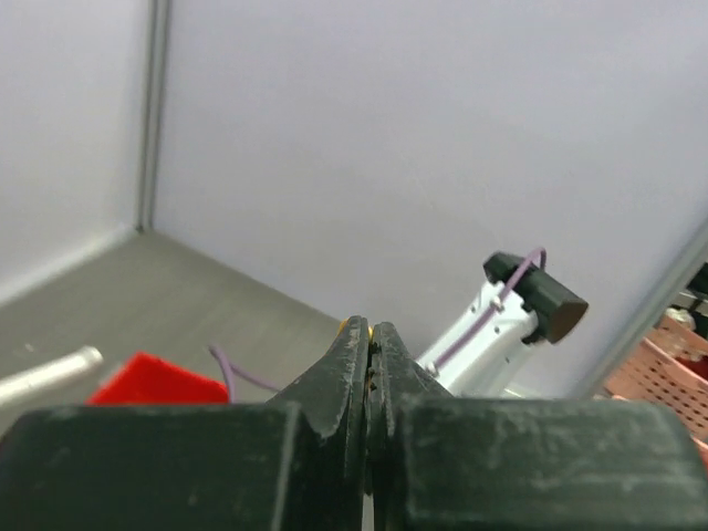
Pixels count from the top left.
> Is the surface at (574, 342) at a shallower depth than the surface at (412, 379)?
No.
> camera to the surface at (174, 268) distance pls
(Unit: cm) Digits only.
102.9
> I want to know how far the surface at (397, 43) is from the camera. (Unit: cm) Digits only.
78.0
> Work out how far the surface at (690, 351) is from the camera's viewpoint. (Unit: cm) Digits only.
102.7
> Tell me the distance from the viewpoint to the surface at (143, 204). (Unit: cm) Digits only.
107.7
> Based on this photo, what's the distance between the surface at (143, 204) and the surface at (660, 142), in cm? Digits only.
100.9
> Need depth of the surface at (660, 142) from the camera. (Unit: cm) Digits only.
71.1
